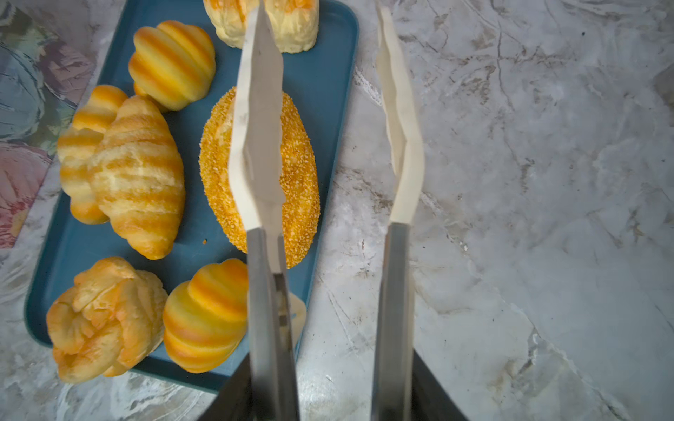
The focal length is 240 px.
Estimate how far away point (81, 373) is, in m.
0.18
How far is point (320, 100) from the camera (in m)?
0.25
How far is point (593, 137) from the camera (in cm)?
23.6
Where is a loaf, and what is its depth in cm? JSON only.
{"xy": [137, 179], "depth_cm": 19.2}
